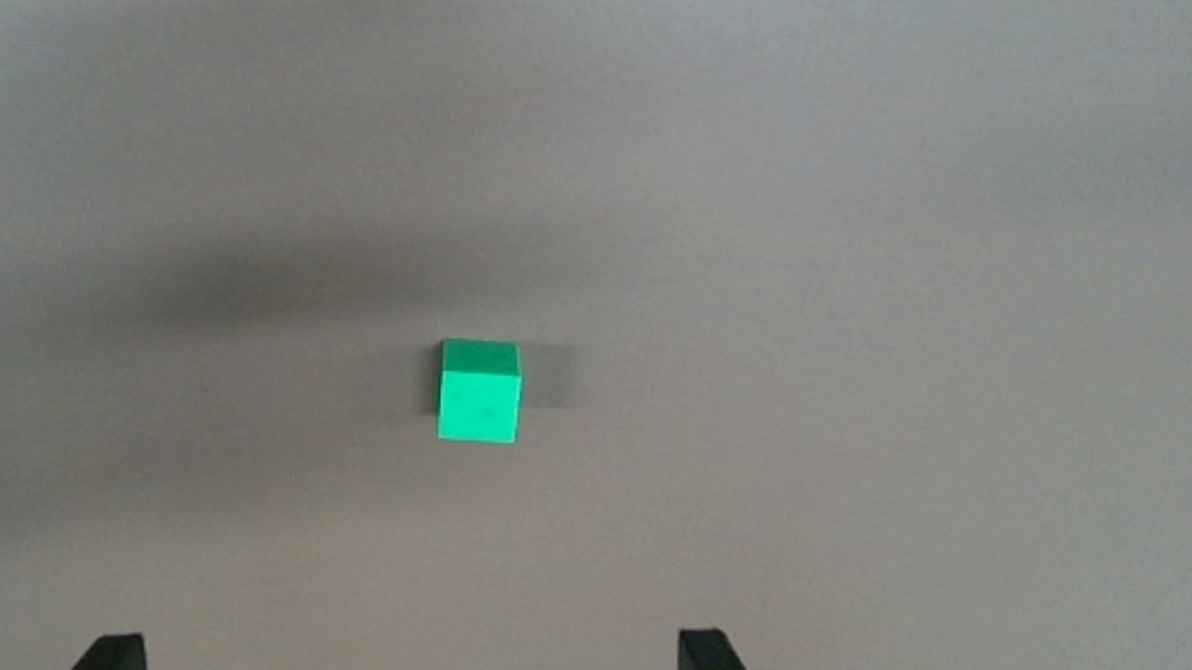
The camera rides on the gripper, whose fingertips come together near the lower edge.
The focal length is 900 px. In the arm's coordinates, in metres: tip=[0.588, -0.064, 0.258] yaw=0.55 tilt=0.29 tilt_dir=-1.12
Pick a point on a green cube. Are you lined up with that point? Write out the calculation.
Green cube: at (476, 409)
Where the gripper would land: (460, 215)
Error right in the image ≈ 0.008 m
Error up in the image ≈ -0.081 m
Image right, in the arm's axes = (cos(yaw), sin(yaw)) = (cos(0.55), sin(0.55)) = (0.853, 0.523)
Image up, in the arm's axes = (-sin(yaw), cos(yaw)) = (-0.523, 0.853)
Move = error right × image right + error up × image up = 0.008 × (0.853, 0.523) + (-0.081) × (-0.523, 0.853) = (0.049, -0.065) m
Goal = tip + move = (0.588, -0.064) + (0.049, -0.065) = (0.637, -0.129) m
Distance to move = √(0.049² + (-0.065)²) = 0.081 m
Lined up (within 0.02 m)? 0.081 ≥ 0.02, so no
